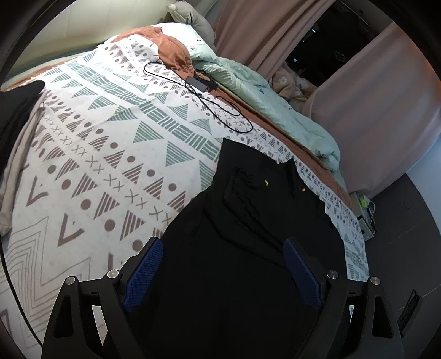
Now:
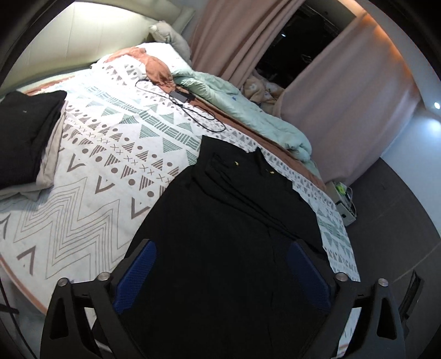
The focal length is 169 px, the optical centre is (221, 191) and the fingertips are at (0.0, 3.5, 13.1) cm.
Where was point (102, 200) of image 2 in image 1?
[68, 259]
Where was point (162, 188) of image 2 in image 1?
[156, 233]
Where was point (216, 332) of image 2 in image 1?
out of view
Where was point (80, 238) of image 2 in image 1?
[47, 311]
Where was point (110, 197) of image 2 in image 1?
[78, 252]
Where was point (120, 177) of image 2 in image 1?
[92, 216]
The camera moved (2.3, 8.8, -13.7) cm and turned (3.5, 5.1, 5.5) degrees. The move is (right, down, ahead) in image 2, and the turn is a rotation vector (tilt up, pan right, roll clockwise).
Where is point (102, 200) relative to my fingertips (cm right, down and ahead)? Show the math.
In image 1: (68, 259)
Lens distortion: too large to triangulate
Depth: about 24.2 cm
Right of the camera: about -20.8 cm
Down from the camera: about 1.6 cm
Offset = (right, down, depth) - fingertips = (-20.8, 1.6, 24.2) - (0.0, 3.5, 13.1) = (-20.8, -1.9, 11.1) cm
Would the fingertips close on that exact spot? no
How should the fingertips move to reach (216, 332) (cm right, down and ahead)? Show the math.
In image 1: out of view, so can't triangulate
Depth: about 19.2 cm
Right of the camera: about -0.8 cm
Down from the camera: about 21.4 cm
Offset = (right, down, depth) - fingertips = (-0.8, 21.4, 19.2) - (0.0, 3.5, 13.1) = (-0.8, 17.9, 6.1) cm
Would the fingertips close on that exact spot? no
